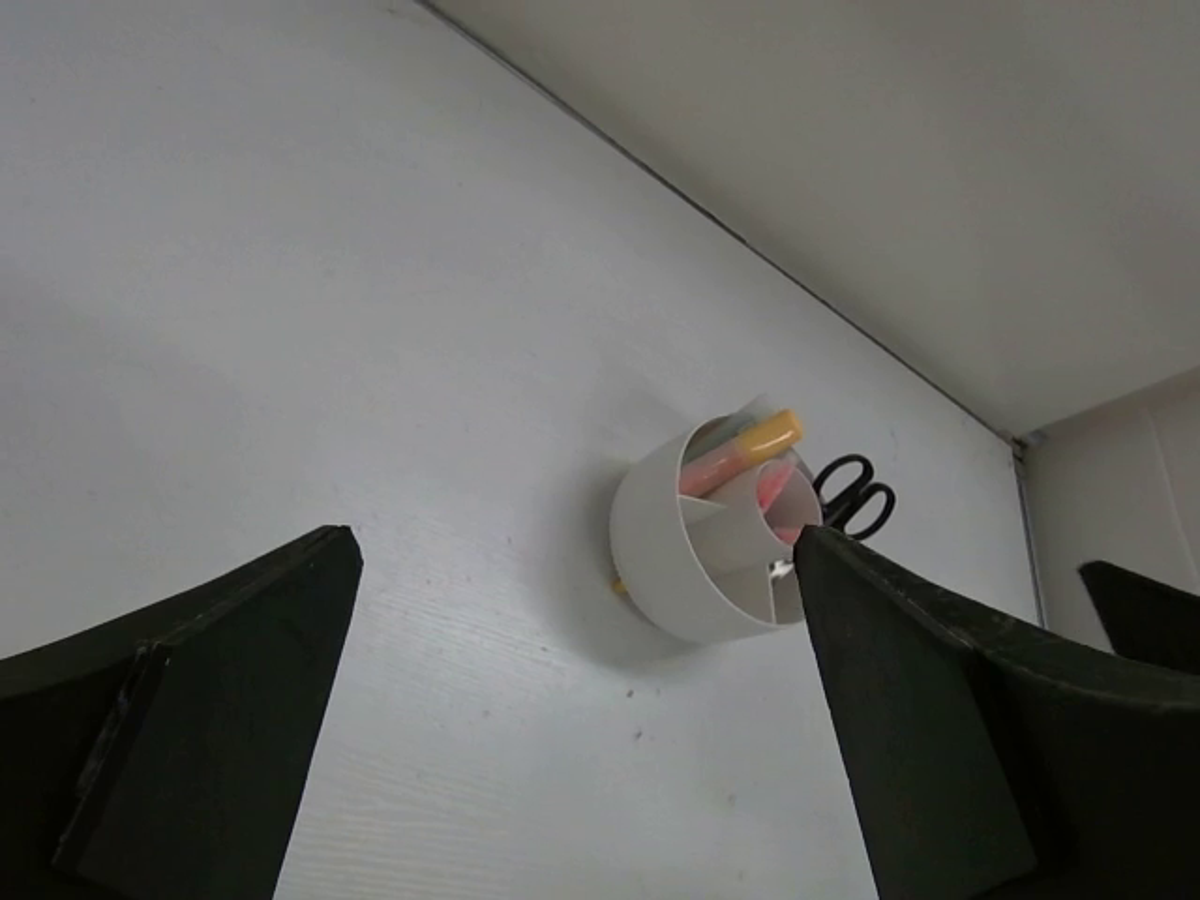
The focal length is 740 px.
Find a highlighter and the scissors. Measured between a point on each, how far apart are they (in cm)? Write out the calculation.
Highlighter: at (773, 435), depth ≈ 46.8 cm
Scissors: at (844, 507), depth ≈ 49.9 cm
Gap across the image ≈ 7.3 cm
Depth gap = 49.9 - 46.8 = 3.1 cm
Total distance = √(gap across the image² + depth gap²) = √(7.3² + 3.1²) = 7.9 cm
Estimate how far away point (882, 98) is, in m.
0.63
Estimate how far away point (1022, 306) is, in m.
0.80
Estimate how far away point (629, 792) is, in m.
0.46
